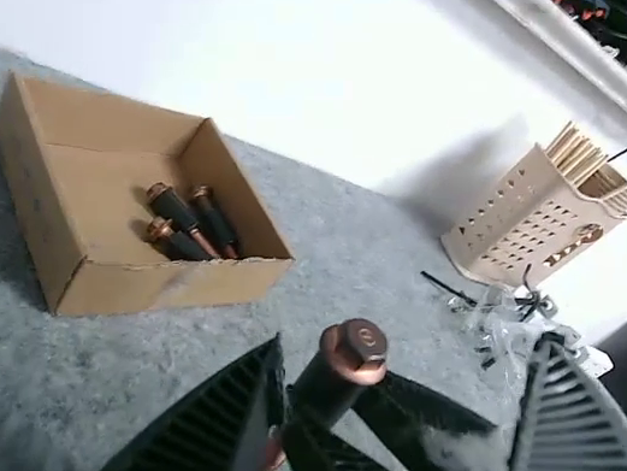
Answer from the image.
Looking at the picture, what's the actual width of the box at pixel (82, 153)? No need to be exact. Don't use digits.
Sixteen centimetres.
